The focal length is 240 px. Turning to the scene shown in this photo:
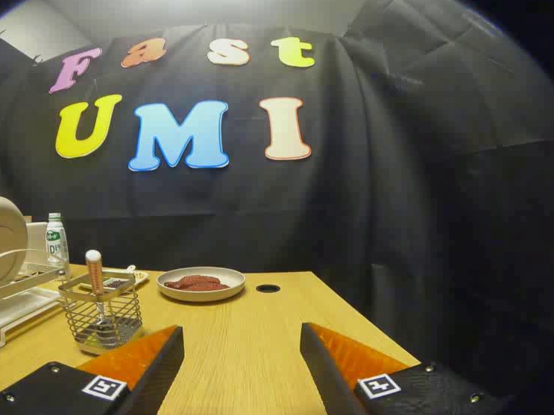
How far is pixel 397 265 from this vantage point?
70.1 cm

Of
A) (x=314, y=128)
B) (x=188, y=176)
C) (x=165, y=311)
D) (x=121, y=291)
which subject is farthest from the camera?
(x=314, y=128)

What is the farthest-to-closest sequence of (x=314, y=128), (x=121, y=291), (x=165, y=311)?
(x=314, y=128) > (x=165, y=311) > (x=121, y=291)

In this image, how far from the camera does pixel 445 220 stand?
58.7 cm

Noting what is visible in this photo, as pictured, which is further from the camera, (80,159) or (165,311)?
(80,159)

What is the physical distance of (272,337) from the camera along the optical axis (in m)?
0.29

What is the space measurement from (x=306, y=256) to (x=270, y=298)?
0.37 metres

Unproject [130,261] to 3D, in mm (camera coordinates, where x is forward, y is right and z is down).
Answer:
(696, -492, 199)

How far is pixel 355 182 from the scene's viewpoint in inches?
33.11

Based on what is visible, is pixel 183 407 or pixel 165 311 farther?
pixel 165 311

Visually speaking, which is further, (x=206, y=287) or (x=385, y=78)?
(x=385, y=78)

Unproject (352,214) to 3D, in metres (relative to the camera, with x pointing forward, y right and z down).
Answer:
(0.833, 0.266, 0.022)

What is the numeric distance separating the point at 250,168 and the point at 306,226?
11.56 inches

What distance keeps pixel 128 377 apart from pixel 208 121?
88.2 centimetres

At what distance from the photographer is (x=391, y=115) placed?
0.77m

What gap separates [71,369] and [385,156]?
923mm

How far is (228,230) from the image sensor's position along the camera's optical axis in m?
0.78

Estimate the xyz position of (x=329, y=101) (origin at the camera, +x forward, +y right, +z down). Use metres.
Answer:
(0.893, 0.221, -0.494)

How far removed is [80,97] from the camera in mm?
706

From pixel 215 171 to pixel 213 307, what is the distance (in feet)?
1.75

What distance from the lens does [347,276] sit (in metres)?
0.81

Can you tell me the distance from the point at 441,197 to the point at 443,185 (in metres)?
0.04

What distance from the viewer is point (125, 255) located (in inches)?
27.37
